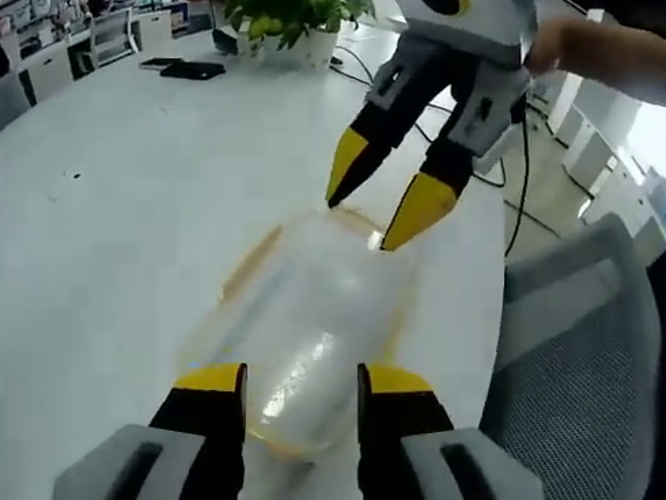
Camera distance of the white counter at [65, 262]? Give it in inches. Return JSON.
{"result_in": 8.4}

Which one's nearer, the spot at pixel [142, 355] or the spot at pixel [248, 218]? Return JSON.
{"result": "spot at pixel [142, 355]"}

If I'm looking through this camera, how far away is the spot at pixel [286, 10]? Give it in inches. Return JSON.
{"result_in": 18.4}

